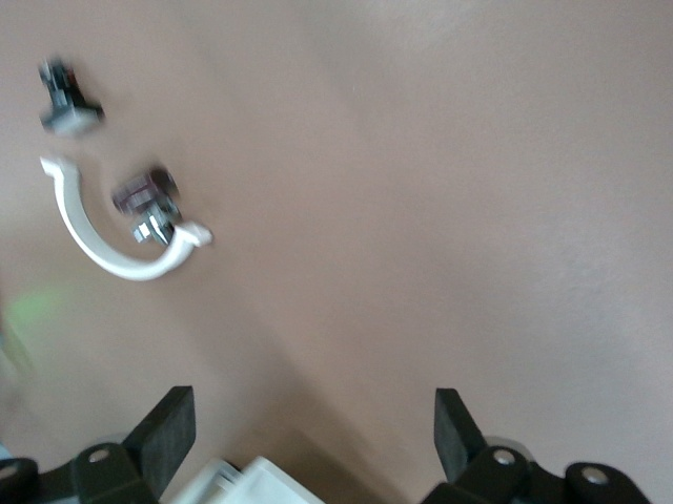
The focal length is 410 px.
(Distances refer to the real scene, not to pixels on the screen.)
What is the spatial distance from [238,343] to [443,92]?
34.4 cm

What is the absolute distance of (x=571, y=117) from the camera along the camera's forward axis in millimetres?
310

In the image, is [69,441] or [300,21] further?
[69,441]

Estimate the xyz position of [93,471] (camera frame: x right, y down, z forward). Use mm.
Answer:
(-61, 53, 99)

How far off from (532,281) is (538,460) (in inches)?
8.12

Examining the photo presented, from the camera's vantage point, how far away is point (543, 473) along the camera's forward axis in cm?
10.5

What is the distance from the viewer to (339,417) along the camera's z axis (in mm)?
476

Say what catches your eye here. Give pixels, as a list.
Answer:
- ring (88, 237)

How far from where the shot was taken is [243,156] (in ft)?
1.288

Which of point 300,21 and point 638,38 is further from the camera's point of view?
point 300,21

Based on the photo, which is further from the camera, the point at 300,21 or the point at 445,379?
the point at 445,379

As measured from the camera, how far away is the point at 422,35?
0.318 meters

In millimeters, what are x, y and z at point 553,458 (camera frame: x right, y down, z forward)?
(222, 210, 420)

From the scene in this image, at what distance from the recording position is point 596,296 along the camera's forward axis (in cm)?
35.2

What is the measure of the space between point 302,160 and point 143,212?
186 mm

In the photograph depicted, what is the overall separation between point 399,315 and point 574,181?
19.5 centimetres

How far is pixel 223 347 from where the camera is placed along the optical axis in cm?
48.4

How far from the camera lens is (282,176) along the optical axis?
1.277 feet
